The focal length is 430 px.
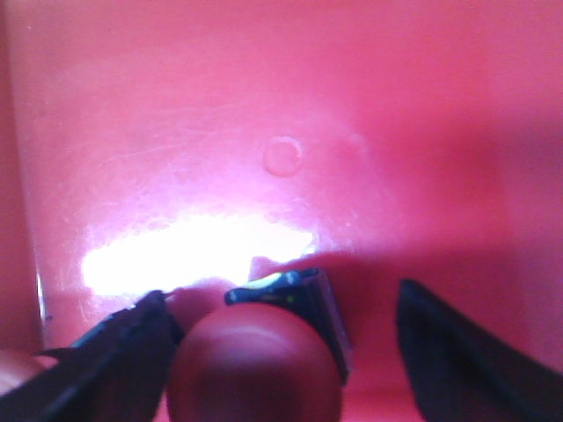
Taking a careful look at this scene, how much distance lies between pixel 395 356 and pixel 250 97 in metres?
0.110

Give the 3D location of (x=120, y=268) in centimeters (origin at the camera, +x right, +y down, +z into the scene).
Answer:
(-6.4, 2.7, 17.6)

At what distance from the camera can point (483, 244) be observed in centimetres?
15.2

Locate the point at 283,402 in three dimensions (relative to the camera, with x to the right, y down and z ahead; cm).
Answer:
(0.1, 3.8, 8.2)

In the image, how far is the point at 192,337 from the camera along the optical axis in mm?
88

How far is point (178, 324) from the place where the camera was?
16.7 cm

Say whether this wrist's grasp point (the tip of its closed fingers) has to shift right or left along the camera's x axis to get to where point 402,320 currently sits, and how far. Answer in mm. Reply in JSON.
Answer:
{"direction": "right", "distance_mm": 27}

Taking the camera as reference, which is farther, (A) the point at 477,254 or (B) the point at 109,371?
(A) the point at 477,254

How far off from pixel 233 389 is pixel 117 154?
4.85 inches

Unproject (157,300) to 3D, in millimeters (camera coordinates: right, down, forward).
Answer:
(-29, 24, 105)

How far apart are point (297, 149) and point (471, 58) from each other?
0.069 meters

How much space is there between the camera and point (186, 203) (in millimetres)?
172

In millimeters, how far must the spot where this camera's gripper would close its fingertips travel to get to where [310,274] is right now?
30

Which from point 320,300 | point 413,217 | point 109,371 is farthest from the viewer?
point 413,217

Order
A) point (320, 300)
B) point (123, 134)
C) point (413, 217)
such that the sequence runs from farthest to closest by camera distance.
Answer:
point (123, 134)
point (413, 217)
point (320, 300)

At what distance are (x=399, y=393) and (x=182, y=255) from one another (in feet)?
0.312

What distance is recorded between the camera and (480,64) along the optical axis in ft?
0.506

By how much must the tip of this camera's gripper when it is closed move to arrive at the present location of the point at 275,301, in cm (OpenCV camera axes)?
(-0.4, -0.4, 0.5)

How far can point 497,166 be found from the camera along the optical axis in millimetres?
152

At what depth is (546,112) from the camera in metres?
0.150

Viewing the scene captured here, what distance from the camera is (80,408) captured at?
0.065 metres

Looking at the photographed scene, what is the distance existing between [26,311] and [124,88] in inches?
3.93

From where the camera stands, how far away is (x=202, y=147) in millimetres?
171

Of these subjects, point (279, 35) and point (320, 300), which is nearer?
point (320, 300)

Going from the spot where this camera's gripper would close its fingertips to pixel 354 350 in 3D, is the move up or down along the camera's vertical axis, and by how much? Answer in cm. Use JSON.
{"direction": "down", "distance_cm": 2.2}

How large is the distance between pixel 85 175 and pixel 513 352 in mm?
163

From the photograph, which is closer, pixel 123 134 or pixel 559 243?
pixel 559 243
